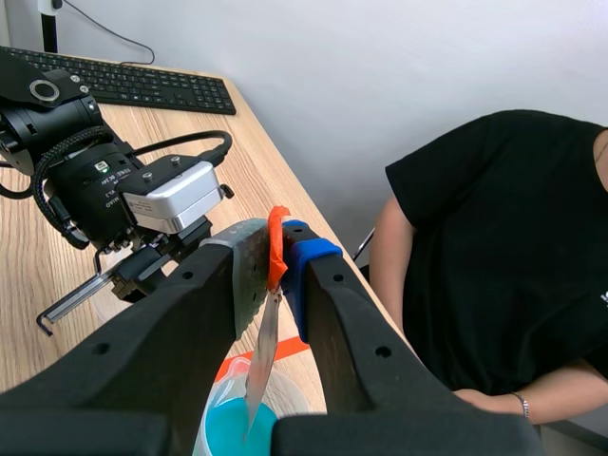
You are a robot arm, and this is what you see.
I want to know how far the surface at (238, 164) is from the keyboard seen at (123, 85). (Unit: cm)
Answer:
About 25.7 centimeters.
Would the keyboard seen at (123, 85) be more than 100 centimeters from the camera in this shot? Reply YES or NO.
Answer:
NO.
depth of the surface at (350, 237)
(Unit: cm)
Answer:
About 110.6 centimeters.
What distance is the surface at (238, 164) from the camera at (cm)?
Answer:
About 66.7 centimeters.
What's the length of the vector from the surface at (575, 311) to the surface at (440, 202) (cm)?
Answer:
About 27.7 centimeters.
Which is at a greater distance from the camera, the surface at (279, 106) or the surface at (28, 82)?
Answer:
The surface at (279, 106).
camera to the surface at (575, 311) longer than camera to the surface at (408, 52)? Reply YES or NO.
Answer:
NO.
